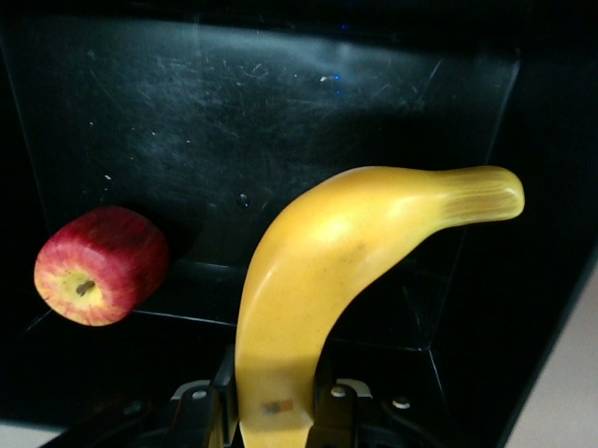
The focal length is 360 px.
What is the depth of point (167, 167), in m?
0.242
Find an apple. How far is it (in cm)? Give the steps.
Position in the image: (103, 263)
Edge pixels: (66, 225), (136, 304)
Span in the image = √((136 − 66)² + (304 − 225)²) = 106 px
Real span ≈ 6.1 cm
Distance from the camera = focal length × real span ÷ span in the image = 360 × 6.1 ÷ 106 = 20.7 cm
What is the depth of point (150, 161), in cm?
24.1
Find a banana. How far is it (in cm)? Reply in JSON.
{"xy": [348, 229], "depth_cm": 10.7}
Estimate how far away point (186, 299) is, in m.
0.287
